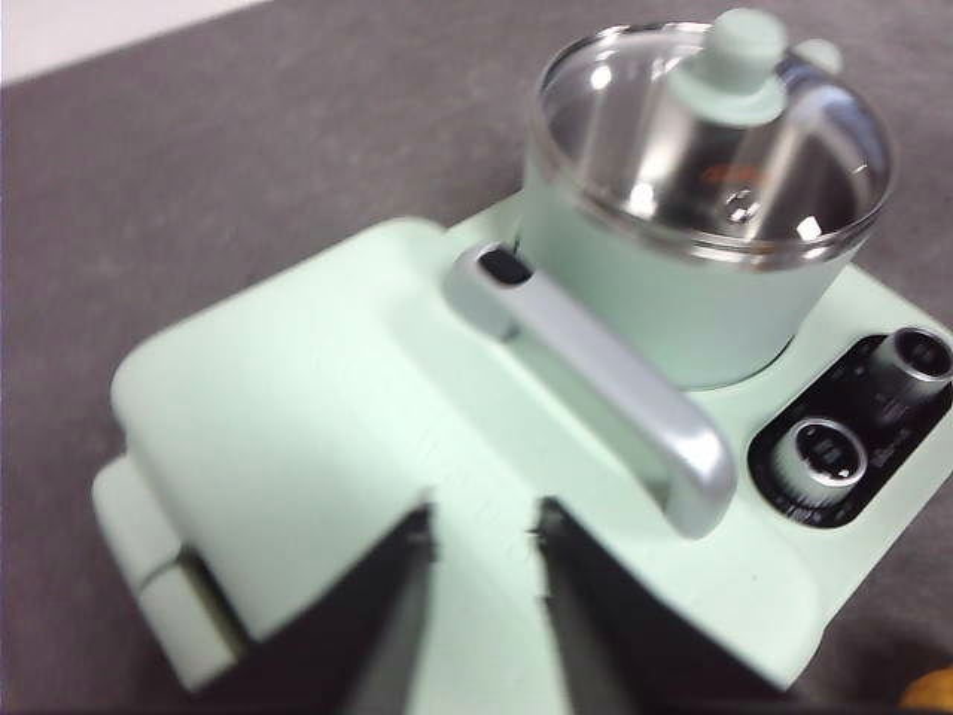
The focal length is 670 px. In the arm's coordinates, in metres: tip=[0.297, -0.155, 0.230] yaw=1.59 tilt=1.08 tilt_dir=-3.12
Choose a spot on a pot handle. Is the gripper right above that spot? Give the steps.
Pot handle: at (508, 298)
Going straight down, the gripper lands at: (493, 702)
Error right in the image ≈ 0.007 m
Error up in the image ≈ 0.130 m
Image right, in the arm's axes = (cos(yaw), sin(yaw)) = (cos(1.59), sin(1.59)) = (-0.019, 1.000)
Image up, in the arm's axes = (-sin(yaw), cos(yaw)) = (-1.000, -0.019)
Move = error right * image right + error up * image up = 0.007 * (-0.019, 1.000) + 0.130 * (-1.000, -0.019) = (-0.130, 0.005) m
New position = tip + move = (0.297, -0.155) + (-0.130, 0.005) = (0.167, -0.150) m
Length of the move = sqrt((-0.130)^2 + 0.005^2) = 0.130 m
Lined up (within 0.02 m)? 0.130 >= 0.02, so no
